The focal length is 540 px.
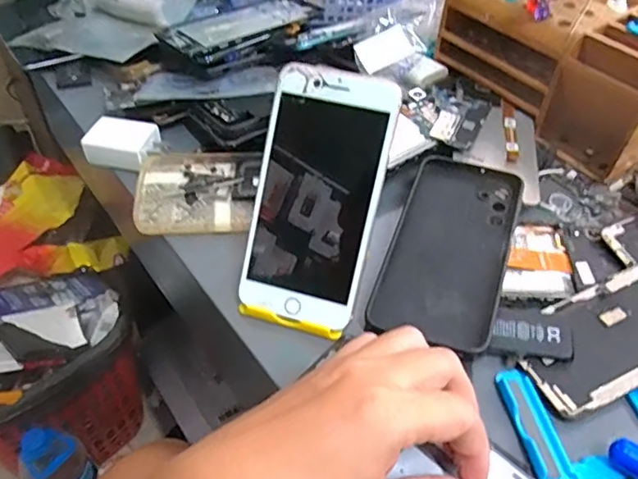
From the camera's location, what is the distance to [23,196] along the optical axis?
2.962ft

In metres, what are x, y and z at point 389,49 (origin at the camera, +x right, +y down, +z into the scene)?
(0.066, -0.177, 0.506)

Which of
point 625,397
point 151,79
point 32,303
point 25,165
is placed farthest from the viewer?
point 25,165

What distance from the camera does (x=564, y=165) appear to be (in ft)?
1.539

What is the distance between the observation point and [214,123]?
0.466 meters

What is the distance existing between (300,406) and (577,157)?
1.200 feet

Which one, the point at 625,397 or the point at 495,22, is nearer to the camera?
the point at 625,397

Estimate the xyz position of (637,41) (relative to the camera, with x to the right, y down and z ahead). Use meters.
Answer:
(0.255, -0.158, 0.433)

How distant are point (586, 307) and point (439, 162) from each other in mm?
153

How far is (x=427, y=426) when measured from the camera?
0.244 meters

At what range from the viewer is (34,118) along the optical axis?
3.772ft

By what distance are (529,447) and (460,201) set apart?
0.606 feet

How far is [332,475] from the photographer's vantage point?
231mm

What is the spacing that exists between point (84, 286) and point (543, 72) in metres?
0.719

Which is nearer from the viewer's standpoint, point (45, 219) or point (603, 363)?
point (603, 363)

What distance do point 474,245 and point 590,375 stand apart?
114mm

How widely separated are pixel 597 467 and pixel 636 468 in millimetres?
19

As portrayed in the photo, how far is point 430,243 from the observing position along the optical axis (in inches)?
15.37

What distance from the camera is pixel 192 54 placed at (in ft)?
1.616

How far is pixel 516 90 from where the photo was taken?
495 mm

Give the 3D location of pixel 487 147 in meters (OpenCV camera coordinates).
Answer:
(0.140, -0.077, 0.451)

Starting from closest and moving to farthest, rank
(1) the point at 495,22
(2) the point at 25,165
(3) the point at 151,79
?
(1) the point at 495,22 < (3) the point at 151,79 < (2) the point at 25,165

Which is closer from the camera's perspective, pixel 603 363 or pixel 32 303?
pixel 603 363
